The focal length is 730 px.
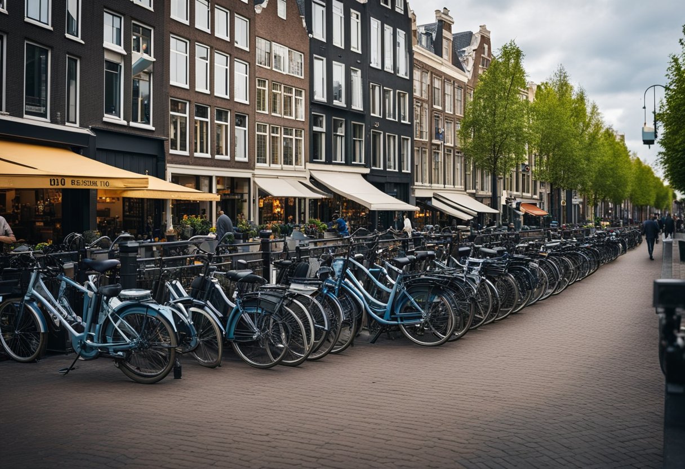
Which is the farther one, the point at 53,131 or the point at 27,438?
the point at 53,131

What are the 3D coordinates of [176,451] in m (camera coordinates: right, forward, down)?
(-1.17, 5.11, 1.53)

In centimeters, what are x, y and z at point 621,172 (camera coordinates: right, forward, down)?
(2702, 7044, -598)

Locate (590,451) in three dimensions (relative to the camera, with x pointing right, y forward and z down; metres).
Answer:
(1.78, 5.22, 1.56)

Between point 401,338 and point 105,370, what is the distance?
160 inches

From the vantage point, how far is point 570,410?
6316mm

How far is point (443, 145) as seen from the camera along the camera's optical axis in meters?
50.6

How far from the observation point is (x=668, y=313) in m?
3.38

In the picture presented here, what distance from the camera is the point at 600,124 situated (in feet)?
205

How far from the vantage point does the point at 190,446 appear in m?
5.22

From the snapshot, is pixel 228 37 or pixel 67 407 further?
pixel 228 37

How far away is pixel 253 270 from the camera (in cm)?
969

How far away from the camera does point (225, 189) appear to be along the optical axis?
103 feet

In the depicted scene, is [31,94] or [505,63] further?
[505,63]

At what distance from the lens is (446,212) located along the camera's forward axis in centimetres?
4725

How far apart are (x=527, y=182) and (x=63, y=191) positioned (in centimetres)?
5279

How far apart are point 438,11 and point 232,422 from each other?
4957cm

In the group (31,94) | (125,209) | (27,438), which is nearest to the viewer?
(27,438)

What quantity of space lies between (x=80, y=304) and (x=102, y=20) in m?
17.8

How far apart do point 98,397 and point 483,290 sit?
598 centimetres

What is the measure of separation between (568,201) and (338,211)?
44.7m

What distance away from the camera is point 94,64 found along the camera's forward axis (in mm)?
23438

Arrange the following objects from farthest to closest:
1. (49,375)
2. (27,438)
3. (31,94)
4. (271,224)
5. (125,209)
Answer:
(271,224), (125,209), (31,94), (49,375), (27,438)
